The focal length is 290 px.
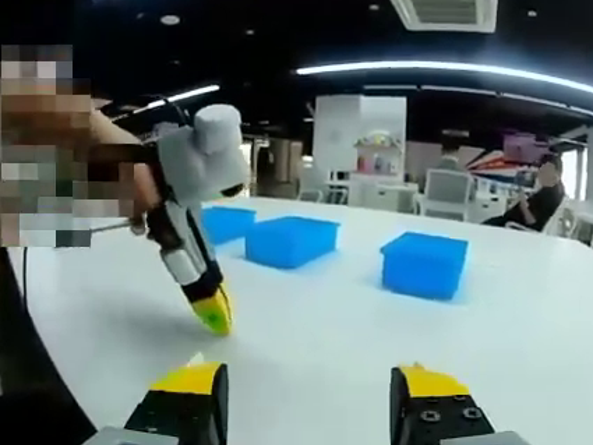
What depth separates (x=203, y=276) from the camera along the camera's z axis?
0.774ft

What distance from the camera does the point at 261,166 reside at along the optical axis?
15.442ft

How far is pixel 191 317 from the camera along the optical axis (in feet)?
0.987

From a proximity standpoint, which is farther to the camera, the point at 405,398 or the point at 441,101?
the point at 441,101

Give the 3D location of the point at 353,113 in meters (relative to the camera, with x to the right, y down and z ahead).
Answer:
(0.906, -1.758, 4.434)

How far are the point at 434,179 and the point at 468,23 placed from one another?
5.344 ft

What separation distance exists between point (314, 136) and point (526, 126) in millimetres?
3827

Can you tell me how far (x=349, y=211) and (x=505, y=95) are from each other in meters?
4.882

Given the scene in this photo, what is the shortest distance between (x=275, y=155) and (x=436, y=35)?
3023 mm

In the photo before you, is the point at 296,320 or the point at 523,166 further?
the point at 523,166

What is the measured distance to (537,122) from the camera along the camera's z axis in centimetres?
367.2

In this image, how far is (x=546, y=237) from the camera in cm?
77.6

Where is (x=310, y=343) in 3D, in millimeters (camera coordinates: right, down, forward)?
(13, 117, 265)

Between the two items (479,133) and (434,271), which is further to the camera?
(479,133)

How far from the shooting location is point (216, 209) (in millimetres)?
711

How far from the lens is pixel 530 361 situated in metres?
0.195

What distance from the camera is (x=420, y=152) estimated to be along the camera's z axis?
174.81 inches

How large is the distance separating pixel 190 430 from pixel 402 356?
0.229 metres

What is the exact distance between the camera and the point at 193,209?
0.855 feet

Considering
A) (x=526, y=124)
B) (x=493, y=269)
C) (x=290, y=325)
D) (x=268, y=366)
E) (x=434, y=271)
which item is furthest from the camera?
(x=526, y=124)

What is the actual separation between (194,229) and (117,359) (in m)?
0.145

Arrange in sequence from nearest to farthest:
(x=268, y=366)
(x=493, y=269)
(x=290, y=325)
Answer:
1. (x=268, y=366)
2. (x=290, y=325)
3. (x=493, y=269)

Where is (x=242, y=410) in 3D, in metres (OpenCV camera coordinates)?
(-0.040, 0.132, 0.174)
